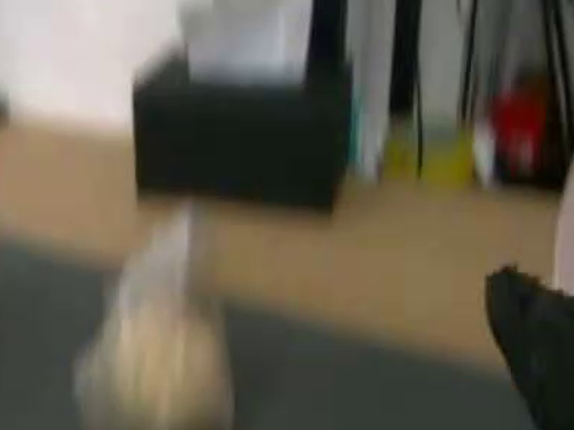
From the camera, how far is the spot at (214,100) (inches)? 27.7 inches
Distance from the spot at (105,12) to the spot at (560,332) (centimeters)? 81.3 centimeters
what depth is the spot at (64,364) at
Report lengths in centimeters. 48.2 centimeters
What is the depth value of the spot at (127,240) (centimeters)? 68.2 centimeters
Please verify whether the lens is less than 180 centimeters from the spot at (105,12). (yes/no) yes
